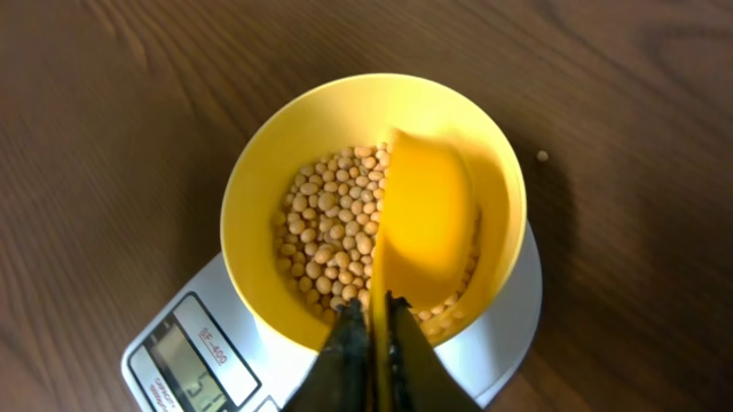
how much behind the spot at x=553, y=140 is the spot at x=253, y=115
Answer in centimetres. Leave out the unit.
4.7
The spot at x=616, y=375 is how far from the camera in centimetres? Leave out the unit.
17.9
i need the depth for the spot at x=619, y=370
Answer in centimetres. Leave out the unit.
18.0
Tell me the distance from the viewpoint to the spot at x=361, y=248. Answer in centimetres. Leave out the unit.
17.0
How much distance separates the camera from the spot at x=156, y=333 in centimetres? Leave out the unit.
20.8
